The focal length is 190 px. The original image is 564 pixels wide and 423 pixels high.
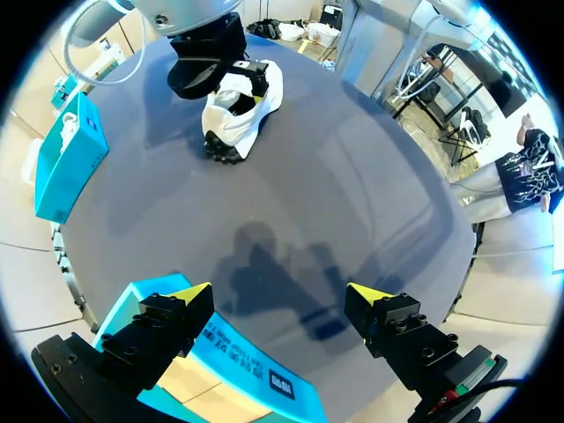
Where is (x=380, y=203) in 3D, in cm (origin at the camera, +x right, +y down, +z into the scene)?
(21.0, -2.6, 35.3)

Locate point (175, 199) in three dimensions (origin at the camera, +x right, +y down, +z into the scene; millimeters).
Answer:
(-203, -31, 322)

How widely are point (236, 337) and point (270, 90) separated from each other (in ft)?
1.538

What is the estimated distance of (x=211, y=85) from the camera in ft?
0.565

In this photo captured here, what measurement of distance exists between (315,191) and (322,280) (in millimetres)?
165

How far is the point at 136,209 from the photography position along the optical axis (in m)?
0.310

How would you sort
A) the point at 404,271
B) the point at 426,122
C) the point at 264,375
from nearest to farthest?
the point at 264,375, the point at 404,271, the point at 426,122

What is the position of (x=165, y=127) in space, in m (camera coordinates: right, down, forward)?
(-0.278, -0.213, 0.351)

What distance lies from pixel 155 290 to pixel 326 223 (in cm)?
30.1

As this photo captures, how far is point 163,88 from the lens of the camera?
1.235 feet

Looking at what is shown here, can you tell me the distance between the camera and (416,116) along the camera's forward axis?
4.701 ft

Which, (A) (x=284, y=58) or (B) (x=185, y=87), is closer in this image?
(B) (x=185, y=87)

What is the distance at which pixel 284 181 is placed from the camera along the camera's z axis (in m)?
0.345

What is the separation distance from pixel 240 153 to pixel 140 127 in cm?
31.7

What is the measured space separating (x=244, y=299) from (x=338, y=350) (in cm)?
21.9

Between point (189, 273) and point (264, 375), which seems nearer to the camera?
point (264, 375)

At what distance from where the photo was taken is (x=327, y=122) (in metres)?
0.381

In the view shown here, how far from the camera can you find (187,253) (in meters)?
0.306

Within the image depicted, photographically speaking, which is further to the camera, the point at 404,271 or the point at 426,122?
the point at 426,122

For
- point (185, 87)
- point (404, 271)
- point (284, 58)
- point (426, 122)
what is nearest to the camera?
point (185, 87)

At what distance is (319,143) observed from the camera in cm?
36.7

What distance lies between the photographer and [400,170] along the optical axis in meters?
0.375

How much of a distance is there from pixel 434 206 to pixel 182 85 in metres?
0.574
